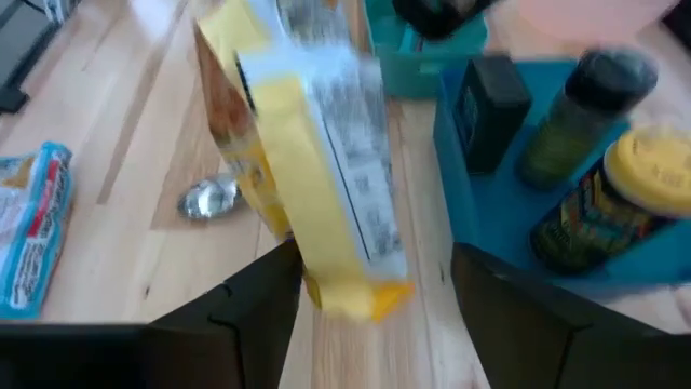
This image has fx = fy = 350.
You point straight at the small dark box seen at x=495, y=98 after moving 0.088 metres right and 0.035 metres up.
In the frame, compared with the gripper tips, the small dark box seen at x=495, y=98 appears higher.
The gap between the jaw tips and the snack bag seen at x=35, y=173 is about 0.293 metres.
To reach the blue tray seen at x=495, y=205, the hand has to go right.
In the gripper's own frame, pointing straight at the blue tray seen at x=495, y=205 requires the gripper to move down.
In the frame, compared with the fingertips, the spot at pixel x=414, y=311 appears lower.
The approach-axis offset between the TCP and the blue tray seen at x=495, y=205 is 0.170 metres.
